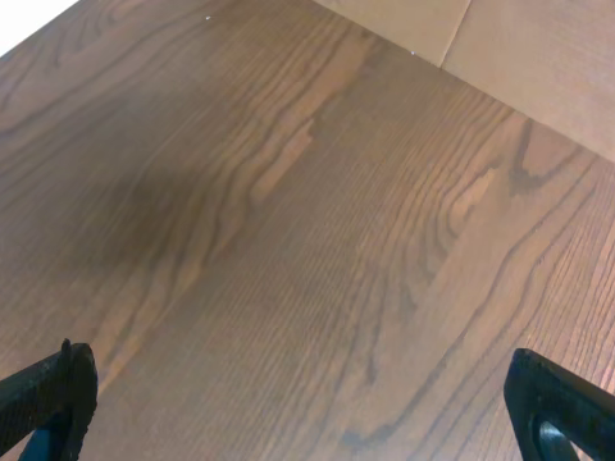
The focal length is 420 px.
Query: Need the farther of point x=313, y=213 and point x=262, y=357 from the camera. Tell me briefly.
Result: As for point x=313, y=213 and point x=262, y=357, the farther away is point x=313, y=213.
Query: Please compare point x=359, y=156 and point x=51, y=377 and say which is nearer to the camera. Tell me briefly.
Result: Out of point x=359, y=156 and point x=51, y=377, closest to the camera is point x=51, y=377.
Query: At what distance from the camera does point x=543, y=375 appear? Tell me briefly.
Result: Point x=543, y=375 has a depth from the camera of 83 mm.
